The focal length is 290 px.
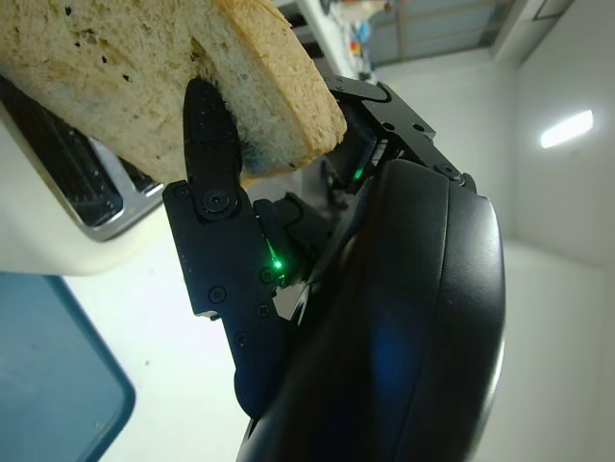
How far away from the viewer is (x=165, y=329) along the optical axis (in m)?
0.419

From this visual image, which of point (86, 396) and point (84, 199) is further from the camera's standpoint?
point (86, 396)

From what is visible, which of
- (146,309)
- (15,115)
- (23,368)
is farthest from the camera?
(146,309)

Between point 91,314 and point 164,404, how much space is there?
0.187 metres

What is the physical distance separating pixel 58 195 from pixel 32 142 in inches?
1.11

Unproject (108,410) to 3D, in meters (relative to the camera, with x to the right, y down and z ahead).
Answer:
(-0.225, 0.215, 0.336)

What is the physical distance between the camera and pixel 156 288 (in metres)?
0.403

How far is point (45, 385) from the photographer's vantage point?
27.8cm

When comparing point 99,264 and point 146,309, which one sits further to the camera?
point 146,309

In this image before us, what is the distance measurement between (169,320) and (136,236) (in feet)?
0.899

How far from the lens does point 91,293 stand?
0.325 metres

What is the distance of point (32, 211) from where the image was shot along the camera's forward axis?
0.143 m

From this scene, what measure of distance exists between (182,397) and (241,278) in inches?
18.88

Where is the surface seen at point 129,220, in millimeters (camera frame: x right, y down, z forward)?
(-112, -4, 190)

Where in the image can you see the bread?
[116,78]

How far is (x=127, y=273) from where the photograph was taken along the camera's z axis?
0.366 meters

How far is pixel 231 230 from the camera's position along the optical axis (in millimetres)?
77

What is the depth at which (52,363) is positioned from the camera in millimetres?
285
